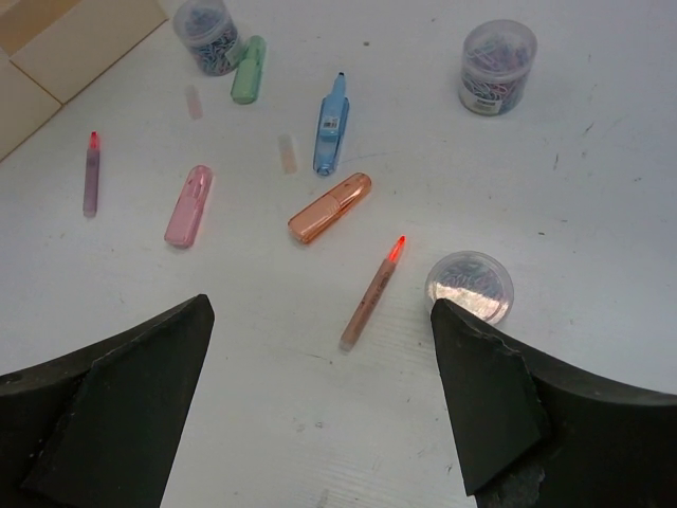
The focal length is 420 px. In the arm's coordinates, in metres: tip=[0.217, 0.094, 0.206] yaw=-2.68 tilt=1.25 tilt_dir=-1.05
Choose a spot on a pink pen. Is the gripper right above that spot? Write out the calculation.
Pink pen: at (184, 222)
Where the gripper would land: (378, 366)
Gap right in the image ≈ -0.178 m
Gap up in the image ≈ 0.134 m
Image right, in the arm's axes = (cos(yaw), sin(yaw)) = (cos(-2.68), sin(-2.68)) = (-0.895, -0.445)
Image up, in the arm's axes = (-sin(yaw), cos(yaw)) = (0.445, -0.895)
Move = gap right * image right + gap up * image up = -0.178 * (-0.895, -0.445) + 0.134 * (0.445, -0.895) = (0.219, -0.041) m
Target = tip + move = (0.217, 0.094) + (0.219, -0.041) = (0.436, 0.053) m
Distance to move = sqrt(0.219^2 + (-0.041)^2) = 0.223 m
Lined up (within 0.02 m)? 0.223 >= 0.02, so no
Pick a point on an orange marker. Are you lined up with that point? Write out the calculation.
Orange marker: at (363, 312)
Where the gripper would land: (378, 366)
Gap right in the image ≈ -0.010 m
Gap up in the image ≈ 0.043 m
Image right, in the arm's axes = (cos(yaw), sin(yaw)) = (cos(-2.68), sin(-2.68)) = (-0.895, -0.445)
Image up, in the arm's axes = (-sin(yaw), cos(yaw)) = (0.445, -0.895)
Move = gap right * image right + gap up * image up = -0.010 * (-0.895, -0.445) + 0.043 * (0.445, -0.895) = (0.028, -0.034) m
Target = tip + move = (0.217, 0.094) + (0.028, -0.034) = (0.245, 0.060) m
Distance to move = sqrt(0.028^2 + (-0.034)^2) = 0.044 m
Lined up (within 0.02 m)? 0.044 >= 0.02, so no
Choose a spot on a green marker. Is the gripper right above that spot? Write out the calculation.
Green marker: at (248, 78)
Where the gripper would land: (378, 366)
Gap right in the image ≈ -0.125 m
Gap up in the image ≈ 0.294 m
Image right, in the arm's axes = (cos(yaw), sin(yaw)) = (cos(-2.68), sin(-2.68)) = (-0.895, -0.445)
Image up, in the arm's axes = (-sin(yaw), cos(yaw)) = (0.445, -0.895)
Move = gap right * image right + gap up * image up = -0.125 * (-0.895, -0.445) + 0.294 * (0.445, -0.895) = (0.243, -0.208) m
Target = tip + move = (0.217, 0.094) + (0.243, -0.208) = (0.460, -0.114) m
Distance to move = sqrt(0.243^2 + (-0.208)^2) = 0.320 m
Lined up (within 0.02 m)? 0.320 >= 0.02, so no
